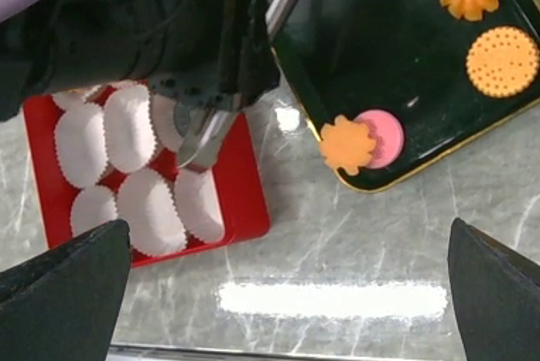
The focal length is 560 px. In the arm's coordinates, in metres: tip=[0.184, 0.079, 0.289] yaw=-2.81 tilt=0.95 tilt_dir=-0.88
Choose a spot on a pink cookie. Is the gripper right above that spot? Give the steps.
Pink cookie: at (386, 130)
Spot straight below the gripper: (473, 190)
Gap right in the image ≈ -0.062 m
Gap up in the image ≈ 0.045 m
Image right, in the arm's axes = (cos(yaw), sin(yaw)) = (cos(-2.81), sin(-2.81)) = (-0.946, -0.326)
Image up, in the arm's axes = (-sin(yaw), cos(yaw)) = (0.326, -0.946)
Move = gap right * image right + gap up * image up = -0.062 * (-0.946, -0.326) + 0.045 * (0.326, -0.946) = (0.073, -0.022) m
Target = tip + move = (0.184, 0.079) + (0.073, -0.022) = (0.257, 0.057) m
Distance to move = sqrt(0.073^2 + (-0.022)^2) = 0.076 m
Lined up (within 0.02 m)? 0.076 >= 0.02, so no
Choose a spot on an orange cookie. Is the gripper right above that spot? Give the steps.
Orange cookie: at (502, 60)
Spot straight below the gripper: (473, 190)
Gap right in the image ≈ 0.022 m
Gap up in the image ≈ 0.091 m
Image right, in the arm's axes = (cos(yaw), sin(yaw)) = (cos(-2.81), sin(-2.81)) = (-0.946, -0.326)
Image up, in the arm's axes = (-sin(yaw), cos(yaw)) = (0.326, -0.946)
Move = gap right * image right + gap up * image up = 0.022 * (-0.946, -0.326) + 0.091 * (0.326, -0.946) = (0.009, -0.093) m
Target = tip + move = (0.184, 0.079) + (0.009, -0.093) = (0.193, -0.014) m
Distance to move = sqrt(0.009^2 + (-0.093)^2) = 0.093 m
Lined up (within 0.02 m)? 0.093 >= 0.02, so no
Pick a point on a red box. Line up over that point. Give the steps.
Red box: at (245, 213)
Spot straight below the gripper: (473, 190)
Gap right in the image ≈ -0.172 m
Gap up in the image ≈ -0.020 m
Image right, in the arm's axes = (cos(yaw), sin(yaw)) = (cos(-2.81), sin(-2.81)) = (-0.946, -0.326)
Image up, in the arm's axes = (-sin(yaw), cos(yaw)) = (0.326, -0.946)
Move = gap right * image right + gap up * image up = -0.172 * (-0.946, -0.326) + (-0.020) * (0.326, -0.946) = (0.156, 0.075) m
Target = tip + move = (0.184, 0.079) + (0.156, 0.075) = (0.340, 0.154) m
Distance to move = sqrt(0.156^2 + 0.075^2) = 0.173 m
Already lined up (within 0.02 m)? 0.173 >= 0.02, so no
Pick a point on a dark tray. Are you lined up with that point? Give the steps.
Dark tray: at (368, 41)
Spot straight below the gripper: (473, 190)
Gap right in the image ≈ -0.080 m
Gap up in the image ≈ 0.115 m
Image right, in the arm's axes = (cos(yaw), sin(yaw)) = (cos(-2.81), sin(-2.81)) = (-0.946, -0.326)
Image up, in the arm's axes = (-sin(yaw), cos(yaw)) = (0.326, -0.946)
Move = gap right * image right + gap up * image up = -0.080 * (-0.946, -0.326) + 0.115 * (0.326, -0.946) = (0.113, -0.083) m
Target = tip + move = (0.184, 0.079) + (0.113, -0.083) = (0.297, -0.004) m
Distance to move = sqrt(0.113^2 + (-0.083)^2) = 0.140 m
Lined up (within 0.02 m)? 0.140 >= 0.02, so no
